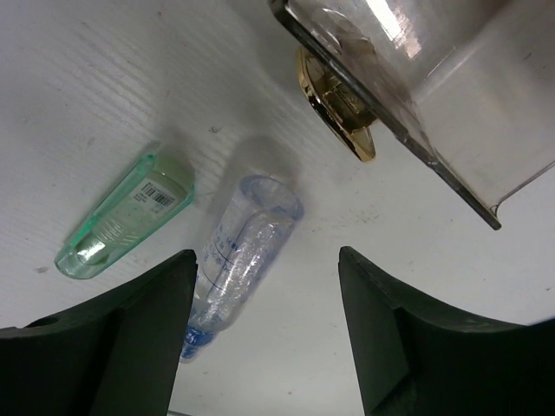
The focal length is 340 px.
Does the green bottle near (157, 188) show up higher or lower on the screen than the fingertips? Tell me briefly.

In the 2D image, the green bottle near (157, 188) appears higher than the fingertips.

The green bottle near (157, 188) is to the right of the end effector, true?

no

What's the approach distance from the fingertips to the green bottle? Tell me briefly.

Roughly 1.6 cm ahead of the tips.

